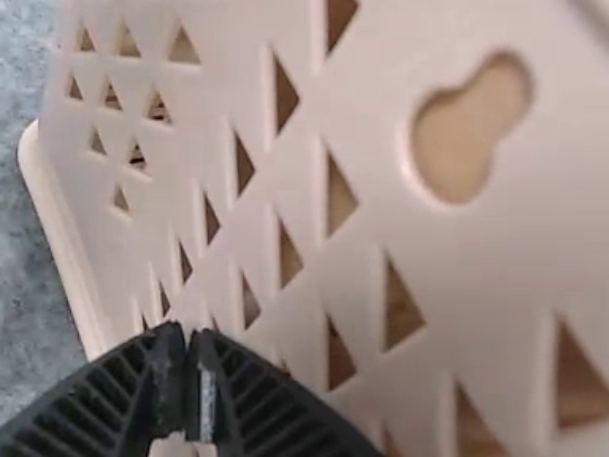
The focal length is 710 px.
The camera sees point (2,295) at a depth of 181 mm.
The Euclidean distance from point (29,59) to point (181,76) measures 122 mm.
The camera depth at point (29,59) is 221 mm.
Looking at point (181,76) and point (513,230), the one further back is point (181,76).
In camera coordinates, point (89,51) has a depth of 160 mm.
Ranking point (122,42) and point (5,408) by depth, the farther comes out as point (5,408).
The direct distance between point (89,51) and point (122,42) works out to 22 mm.
